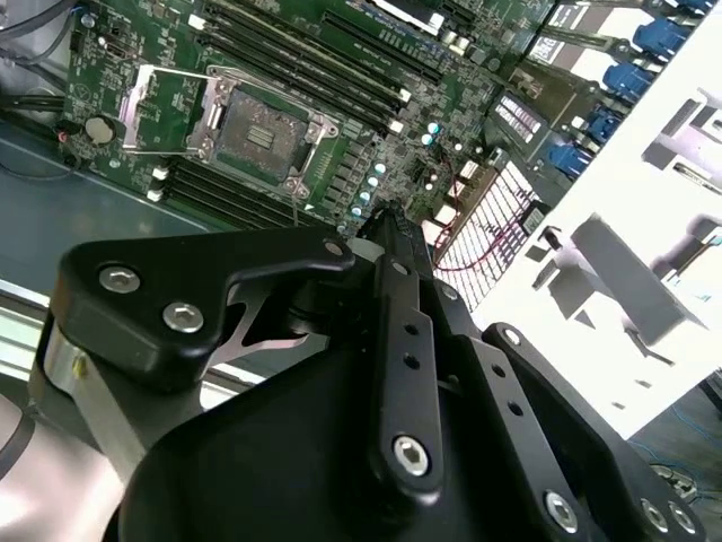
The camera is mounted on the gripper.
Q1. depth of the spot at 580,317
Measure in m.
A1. 0.405

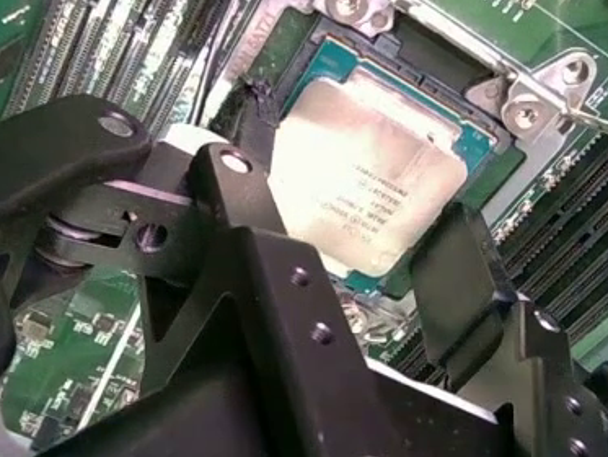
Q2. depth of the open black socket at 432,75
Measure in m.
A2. 0.143

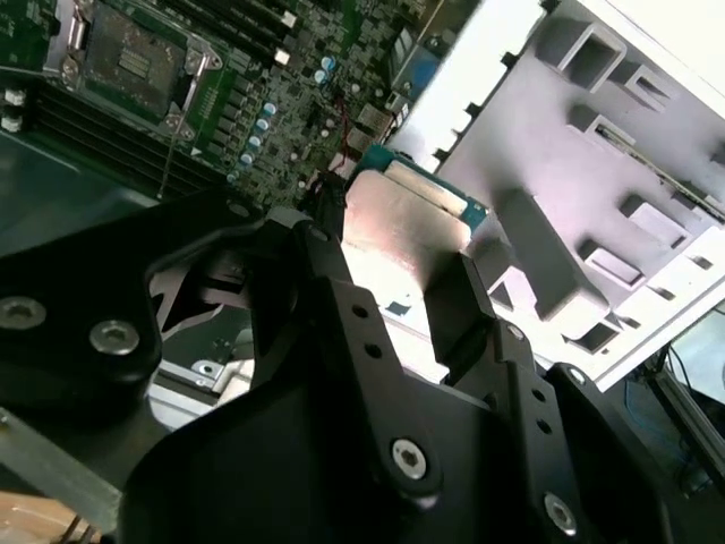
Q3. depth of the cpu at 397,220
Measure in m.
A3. 0.148

